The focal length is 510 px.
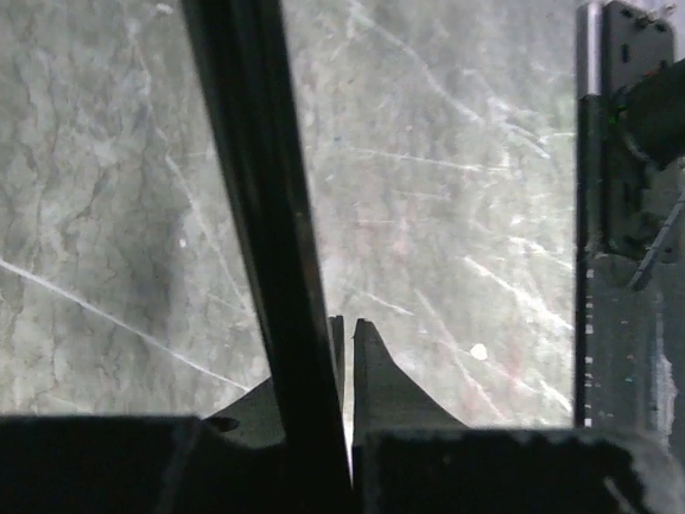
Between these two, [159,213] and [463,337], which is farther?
[463,337]

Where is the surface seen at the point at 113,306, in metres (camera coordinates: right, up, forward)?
(-0.110, -0.024, 0.252)

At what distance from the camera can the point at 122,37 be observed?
0.28 m

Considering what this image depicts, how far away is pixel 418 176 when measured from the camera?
31.6 centimetres

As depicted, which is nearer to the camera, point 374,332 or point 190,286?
point 374,332

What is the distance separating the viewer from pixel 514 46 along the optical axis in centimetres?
35.8

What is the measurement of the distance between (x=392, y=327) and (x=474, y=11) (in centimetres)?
22.7

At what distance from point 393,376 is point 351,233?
0.20 metres

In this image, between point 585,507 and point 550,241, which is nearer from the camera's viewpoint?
point 585,507

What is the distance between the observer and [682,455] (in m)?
0.34

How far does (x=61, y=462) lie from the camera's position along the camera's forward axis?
0.03 m

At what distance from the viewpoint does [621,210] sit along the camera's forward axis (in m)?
0.35

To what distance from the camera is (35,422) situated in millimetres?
35

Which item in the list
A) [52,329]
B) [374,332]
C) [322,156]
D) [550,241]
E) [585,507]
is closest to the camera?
[585,507]

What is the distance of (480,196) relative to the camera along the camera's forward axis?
328 millimetres

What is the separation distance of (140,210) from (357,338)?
0.18 metres

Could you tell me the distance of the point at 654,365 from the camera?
34.6cm

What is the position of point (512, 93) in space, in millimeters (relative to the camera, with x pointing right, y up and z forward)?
(118, 113, 351)

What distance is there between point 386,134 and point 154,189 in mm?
137

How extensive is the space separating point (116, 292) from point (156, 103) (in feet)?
0.33

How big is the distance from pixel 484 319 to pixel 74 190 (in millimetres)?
237

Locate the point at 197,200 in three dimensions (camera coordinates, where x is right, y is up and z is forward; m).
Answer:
(-0.075, 0.030, 0.273)

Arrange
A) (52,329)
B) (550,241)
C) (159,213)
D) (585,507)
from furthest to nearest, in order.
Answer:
(550,241), (159,213), (52,329), (585,507)
